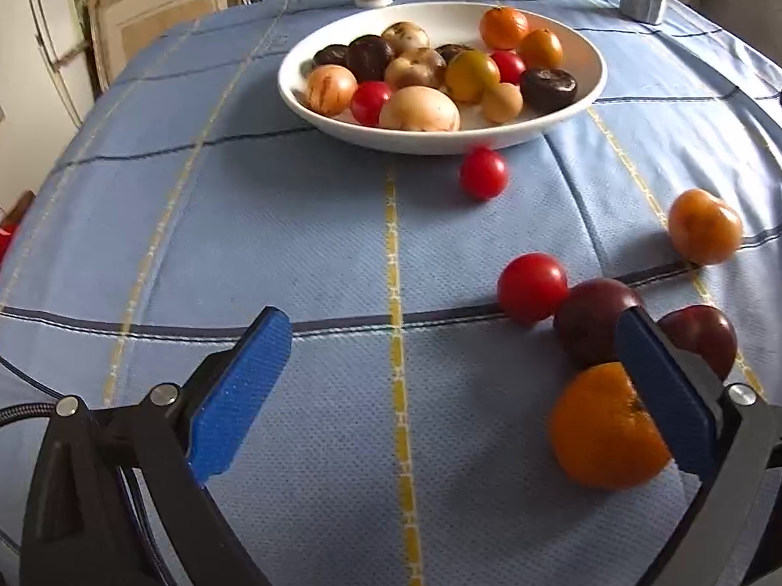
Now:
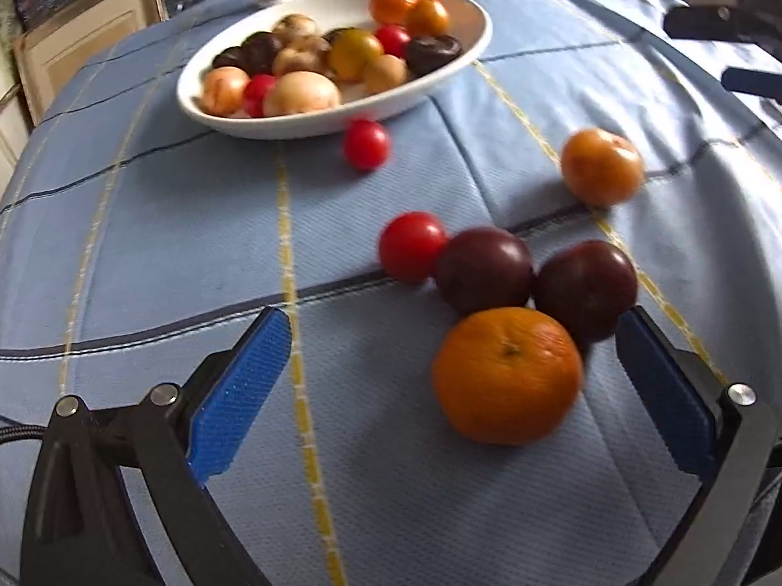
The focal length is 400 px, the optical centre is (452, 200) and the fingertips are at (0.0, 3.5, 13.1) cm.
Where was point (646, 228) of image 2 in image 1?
[735, 294]
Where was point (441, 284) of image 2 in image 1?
[560, 330]
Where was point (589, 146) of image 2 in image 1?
[697, 207]
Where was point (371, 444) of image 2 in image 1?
[471, 478]
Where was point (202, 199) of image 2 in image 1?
[298, 199]
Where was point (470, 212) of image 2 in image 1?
[581, 257]
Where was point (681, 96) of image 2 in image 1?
[770, 164]
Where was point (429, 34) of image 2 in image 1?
[544, 67]
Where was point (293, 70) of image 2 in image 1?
[411, 84]
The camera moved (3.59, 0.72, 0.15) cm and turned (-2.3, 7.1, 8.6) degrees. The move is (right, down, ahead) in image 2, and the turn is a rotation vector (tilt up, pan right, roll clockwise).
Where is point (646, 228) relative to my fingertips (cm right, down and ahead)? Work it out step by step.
In image 1: (735, 294)
Lens distortion: too large to triangulate
Depth ≈ 19.1 cm
Right of the camera ≈ 10.1 cm
Down from the camera ≈ 1.5 cm
Offset = (right, down, depth) − fingertips = (10.1, 1.5, 19.1) − (0.0, 3.5, 13.1) = (10.1, -2.0, 6.0) cm
Between the fingers? no
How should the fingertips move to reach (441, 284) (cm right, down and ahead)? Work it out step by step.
In image 1: (560, 330)
Lens distortion: too large to triangulate
Depth ≈ 14.9 cm
Right of the camera = (x − centre x) × depth ÷ focal length = (441 − 452) × 14.9 ÷ 400 = -0.4 cm
Down from the camera = (y − centre y) × depth ÷ focal length = (284 − 200) × 14.9 ÷ 400 = 3.1 cm
Offset = (right, down, depth) − fingertips = (-0.4, 3.1, 14.9) − (0.0, 3.5, 13.1) = (-0.4, -0.4, 1.8) cm
Between the fingers? no
